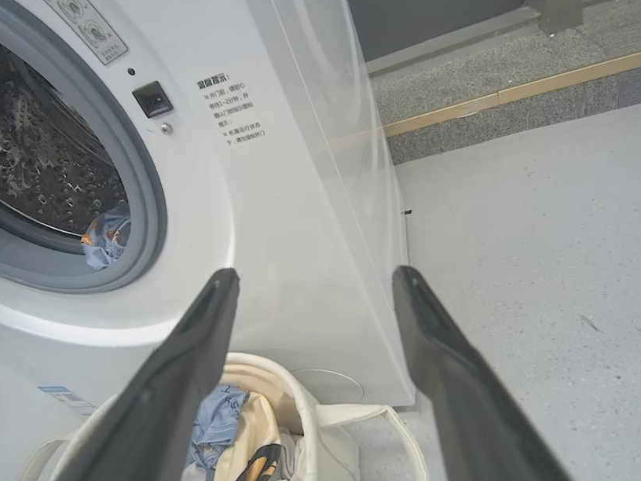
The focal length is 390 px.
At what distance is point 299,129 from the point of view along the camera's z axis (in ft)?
0.86

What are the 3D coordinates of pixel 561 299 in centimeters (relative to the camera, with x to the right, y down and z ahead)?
(35.8, 8.7, 58.1)

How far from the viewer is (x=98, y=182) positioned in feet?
1.58

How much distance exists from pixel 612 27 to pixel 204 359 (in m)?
1.19

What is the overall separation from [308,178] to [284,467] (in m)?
0.31

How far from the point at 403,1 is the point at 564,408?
98.1 cm

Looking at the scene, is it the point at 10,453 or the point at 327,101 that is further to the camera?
the point at 10,453

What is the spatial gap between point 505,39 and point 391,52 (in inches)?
11.84

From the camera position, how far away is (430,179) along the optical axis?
906mm

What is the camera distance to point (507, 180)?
0.81 m

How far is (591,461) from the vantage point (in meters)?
0.43

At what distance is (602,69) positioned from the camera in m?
0.80

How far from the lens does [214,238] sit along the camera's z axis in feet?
1.20

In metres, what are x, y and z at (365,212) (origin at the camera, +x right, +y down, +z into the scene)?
(0.046, -0.028, 0.400)

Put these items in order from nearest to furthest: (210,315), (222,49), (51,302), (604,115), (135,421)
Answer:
(135,421)
(210,315)
(222,49)
(51,302)
(604,115)

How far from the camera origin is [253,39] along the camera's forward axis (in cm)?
22.4

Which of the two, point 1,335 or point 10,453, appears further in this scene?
point 10,453

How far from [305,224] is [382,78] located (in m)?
0.89

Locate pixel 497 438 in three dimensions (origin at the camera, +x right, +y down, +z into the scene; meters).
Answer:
(0.028, 0.032, 0.064)

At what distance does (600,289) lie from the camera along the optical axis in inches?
22.42

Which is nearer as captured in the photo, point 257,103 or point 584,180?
point 257,103

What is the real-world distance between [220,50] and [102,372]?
0.52 metres

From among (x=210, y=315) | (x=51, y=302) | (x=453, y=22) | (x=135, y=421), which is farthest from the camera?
(x=453, y=22)
